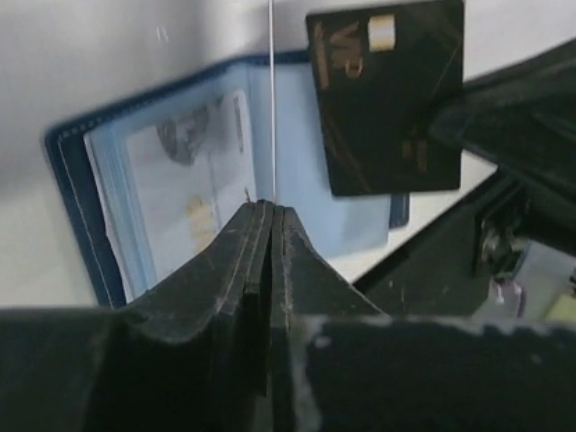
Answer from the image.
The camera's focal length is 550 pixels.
From the middle of the image, which direction, left or right, should a sideways sweep go so that it reaches the border having never met the white credit card at (192, 164)?
right
To find the wallet in a copy of this photo rotated 180 degrees, should you look on the left or right?
right
Looking from the camera, on which side of the black card at (386, 63) would you find the wallet, left or right?
left
The black card at (386, 63) sits toward which compass direction, west or east, if this photo was taken with the camera level and looking north?
east
Say the white credit card at (192, 164) is blown leftward. Does it drift toward the middle or the edge of the image?
the edge
